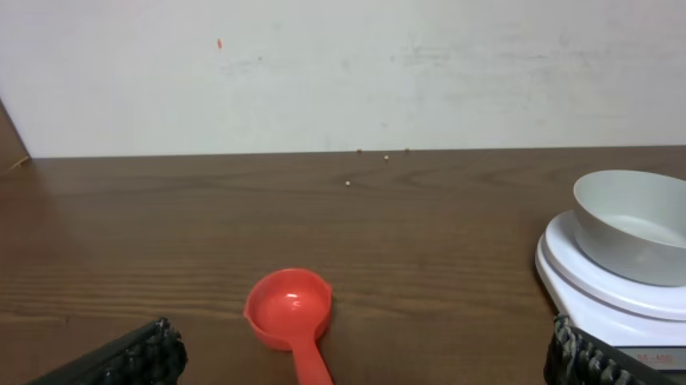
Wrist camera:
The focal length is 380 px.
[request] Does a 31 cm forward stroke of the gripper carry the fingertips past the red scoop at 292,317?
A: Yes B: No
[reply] A: Yes
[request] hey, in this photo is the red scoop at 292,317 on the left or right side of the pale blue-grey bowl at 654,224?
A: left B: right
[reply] A: left
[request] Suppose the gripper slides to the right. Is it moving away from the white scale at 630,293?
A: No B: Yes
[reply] A: No
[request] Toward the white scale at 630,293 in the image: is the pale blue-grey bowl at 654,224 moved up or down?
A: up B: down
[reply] B: down
